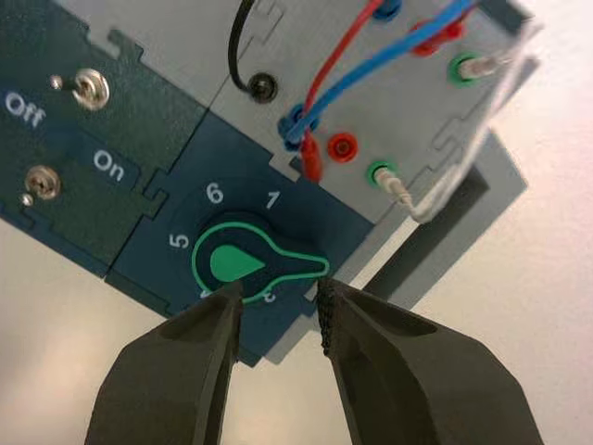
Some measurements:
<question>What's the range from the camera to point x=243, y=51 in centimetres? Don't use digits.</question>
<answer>seventeen centimetres</answer>
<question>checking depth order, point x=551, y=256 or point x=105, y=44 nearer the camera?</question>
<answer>point x=105, y=44</answer>
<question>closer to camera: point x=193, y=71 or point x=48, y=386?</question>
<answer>point x=193, y=71</answer>
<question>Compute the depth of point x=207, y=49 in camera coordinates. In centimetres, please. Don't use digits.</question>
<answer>seventeen centimetres</answer>
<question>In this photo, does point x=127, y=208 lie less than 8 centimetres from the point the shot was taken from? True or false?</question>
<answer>false</answer>
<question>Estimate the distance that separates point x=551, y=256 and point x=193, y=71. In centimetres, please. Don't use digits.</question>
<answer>twenty-eight centimetres</answer>
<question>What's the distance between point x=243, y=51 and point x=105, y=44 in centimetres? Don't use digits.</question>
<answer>six centimetres</answer>
